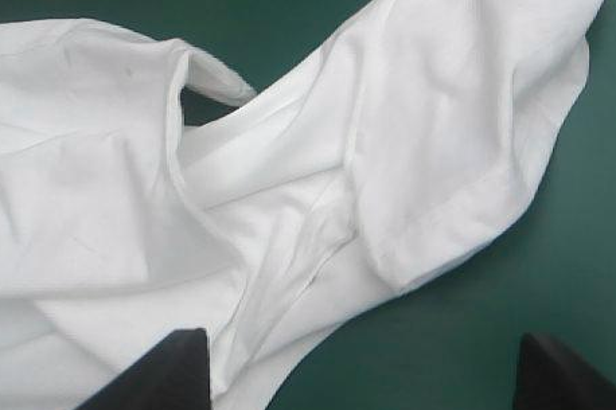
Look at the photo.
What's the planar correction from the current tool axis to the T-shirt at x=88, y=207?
Left: 138mm; down: 49mm.
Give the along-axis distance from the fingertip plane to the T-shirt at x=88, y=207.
214mm.
